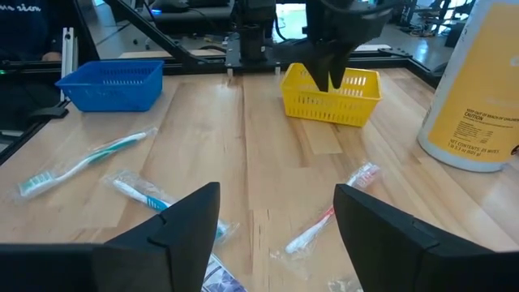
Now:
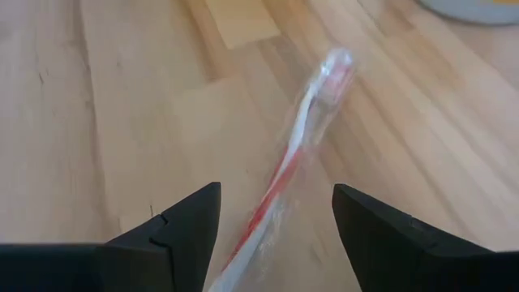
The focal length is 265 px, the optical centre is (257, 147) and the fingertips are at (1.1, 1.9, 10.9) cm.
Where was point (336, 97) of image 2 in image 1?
[366, 184]
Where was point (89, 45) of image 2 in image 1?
[247, 139]
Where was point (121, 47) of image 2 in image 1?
[261, 143]
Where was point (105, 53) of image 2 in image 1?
[253, 144]
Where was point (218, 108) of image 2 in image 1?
[304, 178]
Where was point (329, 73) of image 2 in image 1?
[364, 172]
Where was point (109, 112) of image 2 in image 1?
[253, 168]
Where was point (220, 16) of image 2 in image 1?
[312, 139]
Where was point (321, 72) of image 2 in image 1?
[360, 171]
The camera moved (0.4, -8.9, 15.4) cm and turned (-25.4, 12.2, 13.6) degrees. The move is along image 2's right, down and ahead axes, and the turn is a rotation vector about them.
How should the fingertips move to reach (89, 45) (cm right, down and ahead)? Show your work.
In image 1: (247, 139)
Lens distortion: small
Without the rotation = (247, 139) rotated by (25.4, -12.2, -13.6) degrees = (166, 20)
Shift in x = 166 − 89 = 77 px
Pixels from centre = 166 − 257 = -91 px
Depth = (focal length × move right − pixels from centre × move ahead) ÷ shift = (265 × 0.4 − (-91) × 15.4) ÷ 77 = (106 − (-1401.4)) ÷ 77 = 1507.4 ÷ 77 = 19.6 cm
Right of the camera ≈ -12.6 cm
Down from the camera ≈ -7.7 cm
From the fingertips = (right, down, depth) − fingertips = (-12.6, -7.7, 19.6) − (1.1, 1.9, 10.9) = (-13.7, -9.6, 8.7) cm
Would closing now pinch that exact spot? no
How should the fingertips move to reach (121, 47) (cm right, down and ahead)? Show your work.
In image 1: (261, 143)
Lens distortion: small
Without the rotation = (261, 143) rotated by (25.4, -12.2, -13.6) degrees = (184, 22)
Shift in x = 184 − 121 = 63 px
Pixels from centre = 184 − 257 = -73 px
Depth = (focal length × move right − pixels from centre × move ahead) ÷ shift = (265 × 0.4 − (-73) × 15.4) ÷ 63 = (106 − (-1124.2)) ÷ 63 = 1230.2 ÷ 63 = 19.5 cm
Right of the camera ≈ -10.1 cm
Down from the camera ≈ -7.5 cm
From the fingertips = (right, down, depth) − fingertips = (-10.1, -7.5, 19.5) − (1.1, 1.9, 10.9) = (-11.2, -9.4, 8.6) cm
Would closing now pinch that exact spot? no
